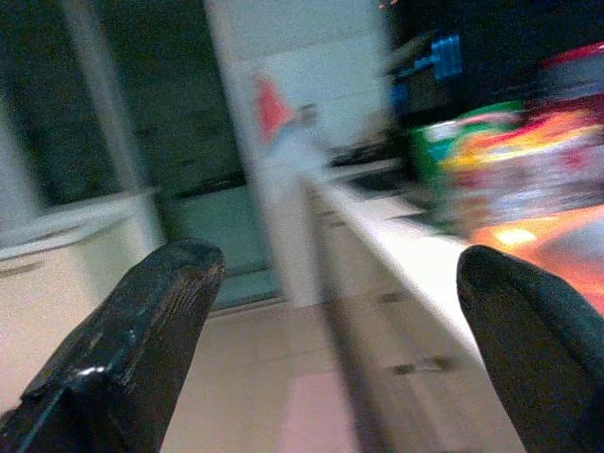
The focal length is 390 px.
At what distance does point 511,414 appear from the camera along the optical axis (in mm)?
79

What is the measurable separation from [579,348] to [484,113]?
563 millimetres

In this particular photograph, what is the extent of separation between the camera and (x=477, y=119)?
0.528 metres

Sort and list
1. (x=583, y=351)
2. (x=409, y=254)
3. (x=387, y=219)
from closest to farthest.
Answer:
(x=583, y=351) → (x=409, y=254) → (x=387, y=219)

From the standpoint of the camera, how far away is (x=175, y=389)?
74 millimetres

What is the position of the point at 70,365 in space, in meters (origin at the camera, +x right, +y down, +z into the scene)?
(-0.035, 0.021, 0.057)

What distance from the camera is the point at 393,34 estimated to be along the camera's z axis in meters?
0.725

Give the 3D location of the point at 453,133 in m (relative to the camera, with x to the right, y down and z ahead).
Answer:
(0.204, -0.129, 0.529)

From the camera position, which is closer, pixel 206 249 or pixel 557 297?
pixel 557 297

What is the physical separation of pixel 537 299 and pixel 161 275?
7.0 centimetres

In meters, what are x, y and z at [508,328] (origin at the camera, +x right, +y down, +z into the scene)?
(0.042, 0.021, 0.079)

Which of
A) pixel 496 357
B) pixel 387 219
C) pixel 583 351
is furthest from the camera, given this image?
pixel 387 219

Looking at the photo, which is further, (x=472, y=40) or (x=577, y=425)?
(x=472, y=40)

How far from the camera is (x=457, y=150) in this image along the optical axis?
50.3 centimetres

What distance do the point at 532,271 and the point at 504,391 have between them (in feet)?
0.088

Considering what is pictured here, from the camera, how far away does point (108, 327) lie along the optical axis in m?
0.062

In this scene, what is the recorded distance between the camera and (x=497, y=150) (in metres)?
0.466

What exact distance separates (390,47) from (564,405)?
2.664ft

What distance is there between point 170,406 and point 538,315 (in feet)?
0.232

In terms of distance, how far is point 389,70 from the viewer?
0.765 metres

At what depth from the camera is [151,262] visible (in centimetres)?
7.8

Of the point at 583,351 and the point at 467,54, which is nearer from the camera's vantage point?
the point at 583,351
